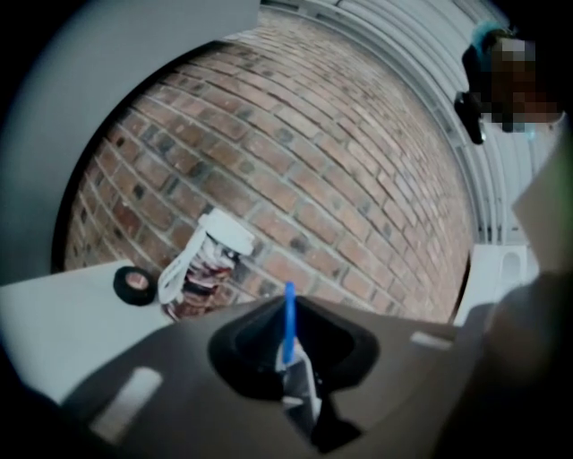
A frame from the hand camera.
Compute the norm of the vector from the point at (246, 117) to the point at (239, 135). Report lengths in inches. Round it. Don't use digits.
Answer:
two inches
Report the depth value at the point at (200, 145). Report lengths in inches. Round it. Don't use digits.
Answer:
nine inches
Estimate how far from the lens the point at (275, 252) is. Report lengths in inches. Round it. Don't use digits.
Answer:
ten inches
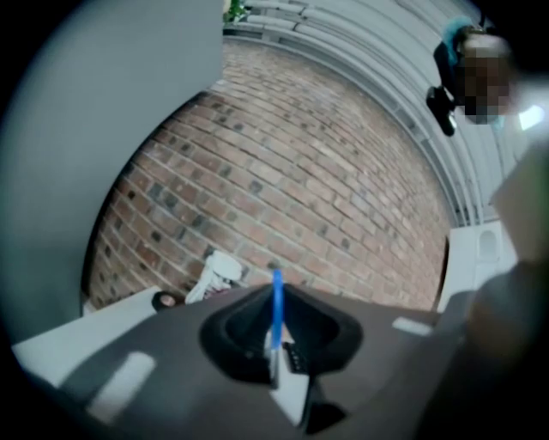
Compute the norm of the vector from the point at (312, 182) to the point at (186, 190). Report lengths in inches. Round it. Don't use digits.
Answer:
sixteen inches
Report the depth value at the point at (186, 244). Report lengths in inches. Round it. Don't use digits.
Answer:
thirteen inches
Estimate how far from the lens the point at (312, 182) is. Report lengths in inches. Round it. Don't use digits.
Answer:
seventeen inches
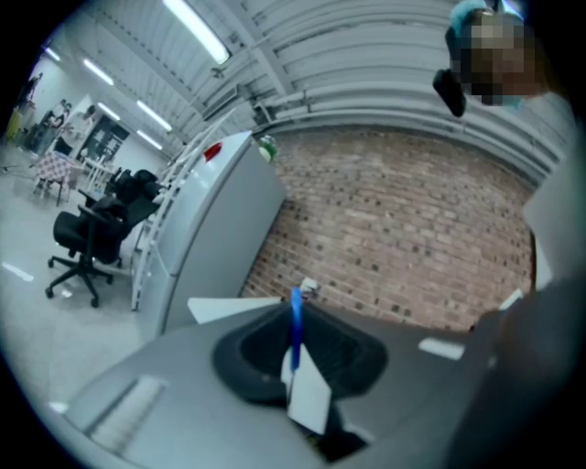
Compute the norm of the vector from the point at (174, 203) to the point at (175, 232). Report lengths in inches. Round it. Don't use digits.
Answer:
twelve inches
Report the depth value at the point at (232, 126). Report lengths in inches. Round it. Don't use digits.
Answer:
forty-six inches
Estimate how far from the lens the point at (175, 232) is. Report lengths in inches. Round it. Don't use digits.
Answer:
twenty-four inches
